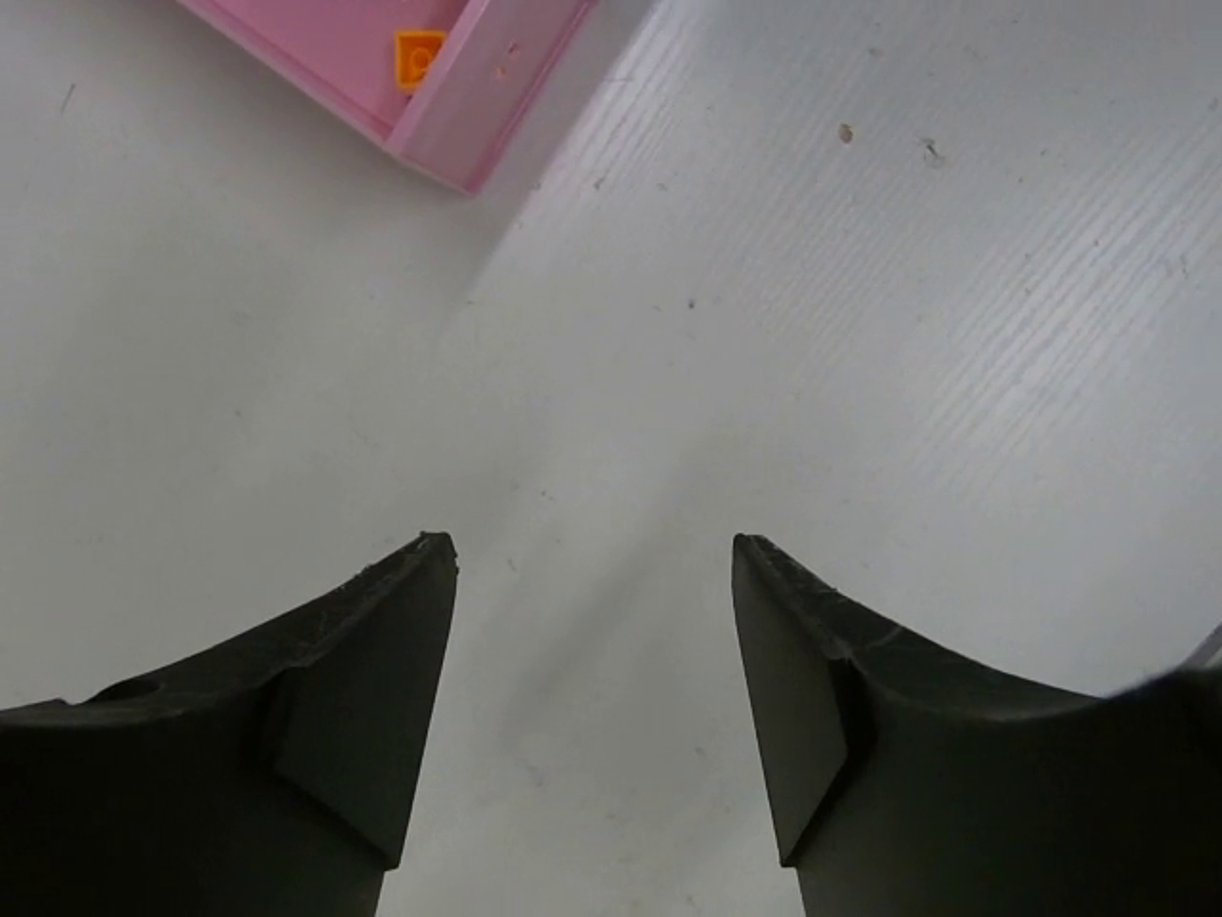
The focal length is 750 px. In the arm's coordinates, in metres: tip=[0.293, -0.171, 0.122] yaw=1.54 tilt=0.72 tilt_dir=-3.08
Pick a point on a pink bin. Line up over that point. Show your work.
Pink bin: pixel (447, 128)
Where the gripper would land: (626, 462)
Error right in the picture ≈ -0.040 m
Error up in the picture ≈ 0.095 m
Picture right, in the arm's axes = (cos(yaw), sin(yaw)) = (cos(1.54), sin(1.54)) = (0.031, 1.000)
Picture up, in the arm's axes = (-sin(yaw), cos(yaw)) = (-1.000, 0.031)
Move = error right * picture right + error up * picture up = -0.040 * (0.031, 1.000) + 0.095 * (-1.000, 0.031) = (-0.096, -0.037) m
Goal = tip + move = (0.293, -0.171) + (-0.096, -0.037) = (0.197, -0.208) m
Distance to move = sqrt((-0.096)^2 + (-0.037)^2) = 0.103 m
Already lined up (within 0.02 m)? 0.103 >= 0.02, so no
